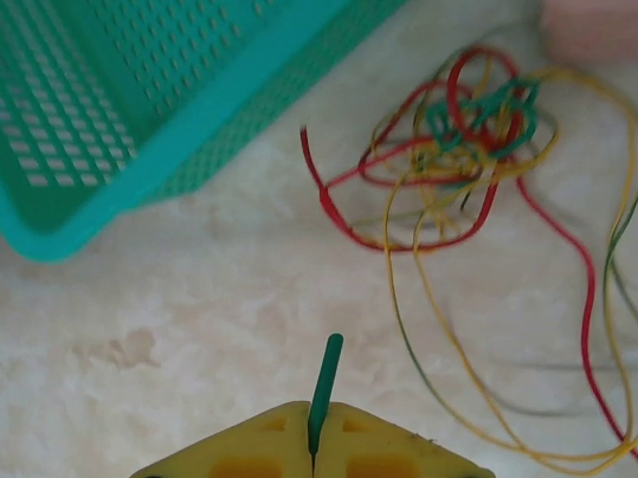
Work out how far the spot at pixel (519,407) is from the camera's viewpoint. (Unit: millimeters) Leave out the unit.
225
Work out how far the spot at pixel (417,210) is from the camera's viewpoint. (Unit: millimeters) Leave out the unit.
245
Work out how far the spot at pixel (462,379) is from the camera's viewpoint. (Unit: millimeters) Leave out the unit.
235
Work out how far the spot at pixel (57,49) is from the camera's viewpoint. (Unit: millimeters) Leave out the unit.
297
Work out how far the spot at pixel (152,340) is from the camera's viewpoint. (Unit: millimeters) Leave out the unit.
305
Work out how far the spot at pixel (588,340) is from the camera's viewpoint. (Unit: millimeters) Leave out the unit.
215
